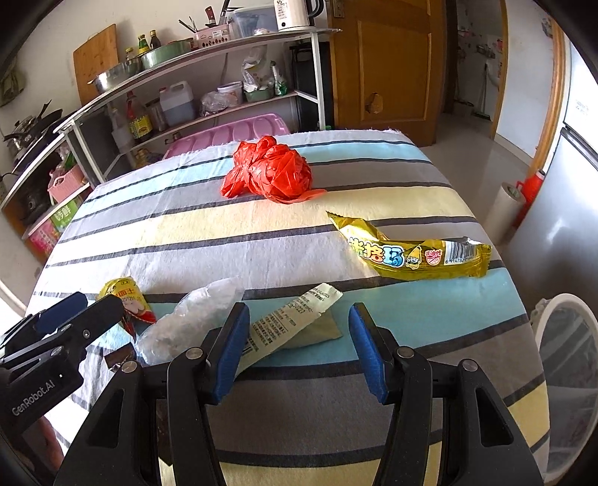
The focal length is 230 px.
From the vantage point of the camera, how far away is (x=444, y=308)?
0.392 feet

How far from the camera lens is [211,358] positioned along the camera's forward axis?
73 millimetres

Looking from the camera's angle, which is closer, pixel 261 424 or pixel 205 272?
pixel 261 424

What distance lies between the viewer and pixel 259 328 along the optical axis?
0.117 metres

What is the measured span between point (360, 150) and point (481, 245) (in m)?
0.186

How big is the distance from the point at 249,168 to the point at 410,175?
0.162 meters

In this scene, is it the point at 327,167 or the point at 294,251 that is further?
the point at 327,167

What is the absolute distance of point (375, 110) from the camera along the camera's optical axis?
99.0 cm

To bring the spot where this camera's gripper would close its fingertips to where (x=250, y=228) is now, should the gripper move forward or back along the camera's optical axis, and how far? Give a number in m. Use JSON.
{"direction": "forward", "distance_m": 0.054}

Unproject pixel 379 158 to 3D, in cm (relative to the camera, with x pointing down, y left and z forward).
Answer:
(-10.7, -9.4, 23.8)

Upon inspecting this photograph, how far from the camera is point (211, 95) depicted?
33.77 inches

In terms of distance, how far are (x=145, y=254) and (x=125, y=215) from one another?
10.5cm

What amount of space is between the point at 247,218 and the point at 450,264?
159mm

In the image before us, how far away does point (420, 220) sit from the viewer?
170mm

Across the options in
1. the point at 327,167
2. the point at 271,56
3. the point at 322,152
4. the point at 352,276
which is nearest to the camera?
the point at 352,276

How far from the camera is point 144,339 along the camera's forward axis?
0.338 feet

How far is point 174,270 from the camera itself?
6.46 inches

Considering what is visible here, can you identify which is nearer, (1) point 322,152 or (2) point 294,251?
(2) point 294,251

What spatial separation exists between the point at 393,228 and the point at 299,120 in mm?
1239

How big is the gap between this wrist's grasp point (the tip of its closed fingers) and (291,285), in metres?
0.023

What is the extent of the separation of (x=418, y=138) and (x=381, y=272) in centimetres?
147.6

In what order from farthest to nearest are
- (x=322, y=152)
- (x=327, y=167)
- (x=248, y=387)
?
(x=322, y=152) → (x=327, y=167) → (x=248, y=387)

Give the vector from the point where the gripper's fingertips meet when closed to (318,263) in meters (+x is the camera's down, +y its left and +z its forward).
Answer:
(-0.029, -0.013, 0.026)

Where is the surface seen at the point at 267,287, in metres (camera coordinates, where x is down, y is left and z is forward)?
(0.023, 0.019, 0.147)

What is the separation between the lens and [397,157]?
0.238 metres

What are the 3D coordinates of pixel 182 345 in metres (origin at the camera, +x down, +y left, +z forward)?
(0.051, 0.063, 0.106)

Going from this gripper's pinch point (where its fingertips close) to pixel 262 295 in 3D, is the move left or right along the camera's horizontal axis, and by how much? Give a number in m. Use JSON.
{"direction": "left", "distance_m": 0.023}
